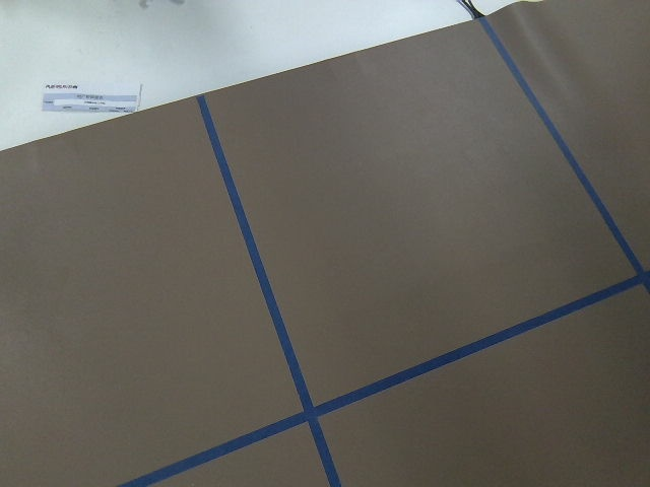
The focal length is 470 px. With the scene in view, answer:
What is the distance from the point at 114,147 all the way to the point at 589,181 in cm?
57.4

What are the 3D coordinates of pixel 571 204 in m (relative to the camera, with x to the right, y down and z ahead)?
(0.292, -0.049, 0.559)

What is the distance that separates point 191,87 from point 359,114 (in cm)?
28.2

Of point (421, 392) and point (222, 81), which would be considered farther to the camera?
point (222, 81)

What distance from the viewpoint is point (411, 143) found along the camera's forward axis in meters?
0.579

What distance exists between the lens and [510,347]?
19.65 inches

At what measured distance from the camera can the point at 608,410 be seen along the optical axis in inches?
18.92

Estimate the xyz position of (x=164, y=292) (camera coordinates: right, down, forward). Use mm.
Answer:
(-172, 51, 504)

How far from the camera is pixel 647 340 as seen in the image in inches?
19.96

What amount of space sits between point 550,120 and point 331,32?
0.371 metres

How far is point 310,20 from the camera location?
2.521 feet

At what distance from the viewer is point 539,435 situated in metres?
0.470

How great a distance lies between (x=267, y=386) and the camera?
1.562 ft

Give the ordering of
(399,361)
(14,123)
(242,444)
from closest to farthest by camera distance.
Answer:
1. (242,444)
2. (399,361)
3. (14,123)

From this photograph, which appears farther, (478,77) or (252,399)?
(478,77)

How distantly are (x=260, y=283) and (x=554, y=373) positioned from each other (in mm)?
323

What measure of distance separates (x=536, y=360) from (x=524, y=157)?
0.804 ft

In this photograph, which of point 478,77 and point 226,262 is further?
point 478,77

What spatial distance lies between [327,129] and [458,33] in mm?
237

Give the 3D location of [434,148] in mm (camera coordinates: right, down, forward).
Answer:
(134, -119, 578)

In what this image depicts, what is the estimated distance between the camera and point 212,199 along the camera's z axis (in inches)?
21.40

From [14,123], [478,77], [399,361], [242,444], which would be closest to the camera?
[242,444]

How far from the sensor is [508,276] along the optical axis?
52.6 cm
